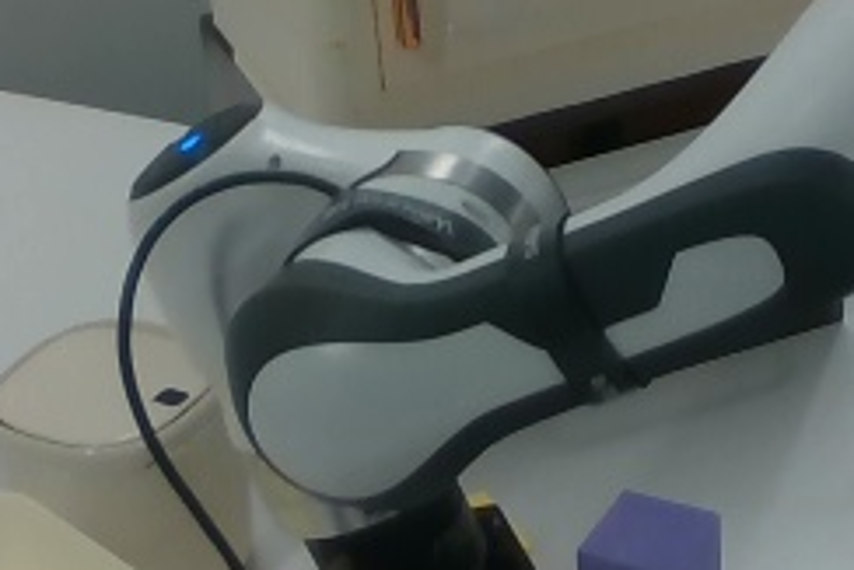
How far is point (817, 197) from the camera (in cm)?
69.0
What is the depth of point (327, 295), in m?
0.759
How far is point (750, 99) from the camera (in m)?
0.714
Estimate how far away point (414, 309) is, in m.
0.746
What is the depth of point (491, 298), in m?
0.731
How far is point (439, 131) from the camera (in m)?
0.856
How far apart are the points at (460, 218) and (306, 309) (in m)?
0.081
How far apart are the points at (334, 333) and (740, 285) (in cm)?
14.6
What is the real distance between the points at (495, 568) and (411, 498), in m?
0.257
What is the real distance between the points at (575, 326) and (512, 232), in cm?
10.5
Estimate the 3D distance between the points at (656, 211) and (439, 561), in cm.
27.6
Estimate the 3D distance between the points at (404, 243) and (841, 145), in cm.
17.6
